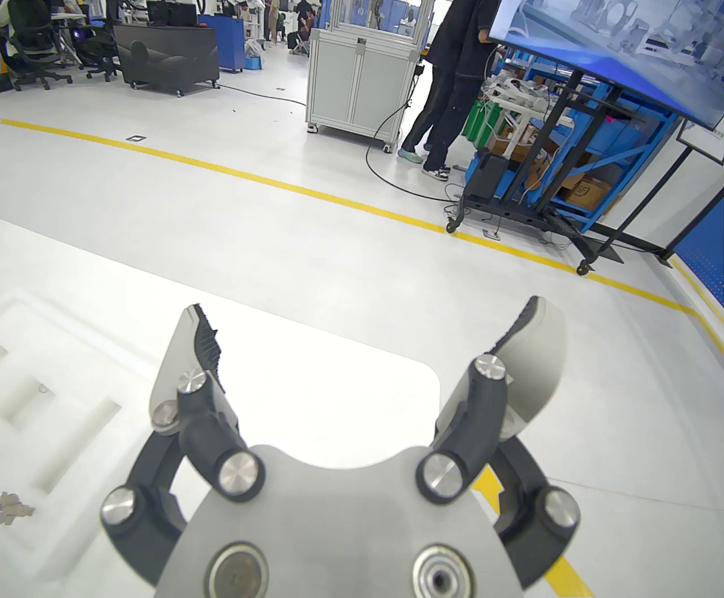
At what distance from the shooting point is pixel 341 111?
2.618 metres

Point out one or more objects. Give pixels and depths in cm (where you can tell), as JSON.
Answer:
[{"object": "small silver key", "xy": [12, 507]}, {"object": "white foam tray", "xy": [63, 350], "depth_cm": 30.3}]

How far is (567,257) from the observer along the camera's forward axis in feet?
6.309

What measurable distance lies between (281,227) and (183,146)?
1.270m

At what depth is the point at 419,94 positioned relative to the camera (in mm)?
3534

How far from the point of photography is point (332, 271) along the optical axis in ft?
4.547

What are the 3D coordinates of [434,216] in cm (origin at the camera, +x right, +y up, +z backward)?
(60.5, 52.9, -198.5)

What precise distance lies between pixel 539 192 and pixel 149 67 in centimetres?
386.6

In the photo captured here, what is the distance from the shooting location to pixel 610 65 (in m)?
1.254

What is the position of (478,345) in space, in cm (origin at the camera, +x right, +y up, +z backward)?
(57.9, -26.3, -121.7)

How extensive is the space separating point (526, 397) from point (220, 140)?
2.770 m

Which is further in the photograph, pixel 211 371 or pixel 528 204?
pixel 528 204

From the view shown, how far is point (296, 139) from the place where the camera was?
8.278 feet

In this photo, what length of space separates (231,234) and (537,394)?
1582 millimetres

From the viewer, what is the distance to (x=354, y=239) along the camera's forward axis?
1610mm

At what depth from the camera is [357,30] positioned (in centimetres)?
221.8

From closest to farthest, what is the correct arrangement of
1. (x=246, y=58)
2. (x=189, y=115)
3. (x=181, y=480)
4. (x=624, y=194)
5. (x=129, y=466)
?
(x=129, y=466) → (x=181, y=480) → (x=624, y=194) → (x=189, y=115) → (x=246, y=58)

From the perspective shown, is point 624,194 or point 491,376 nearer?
point 491,376
